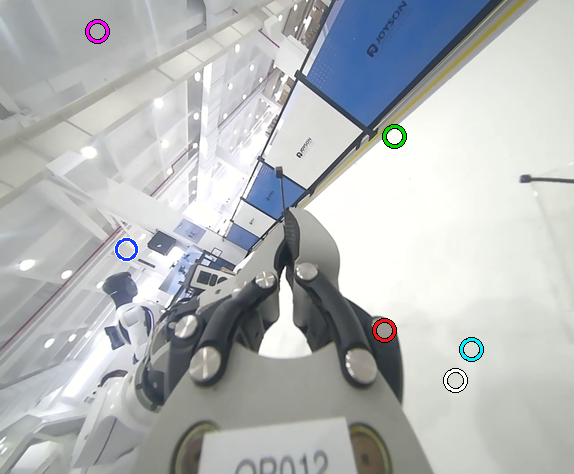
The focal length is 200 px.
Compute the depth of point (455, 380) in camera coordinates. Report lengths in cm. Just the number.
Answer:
13.8
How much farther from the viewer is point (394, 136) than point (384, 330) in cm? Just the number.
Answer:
36.6
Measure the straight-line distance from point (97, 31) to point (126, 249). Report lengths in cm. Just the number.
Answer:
365.7
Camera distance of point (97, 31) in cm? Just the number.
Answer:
256.1
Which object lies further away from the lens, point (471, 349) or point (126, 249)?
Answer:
point (126, 249)
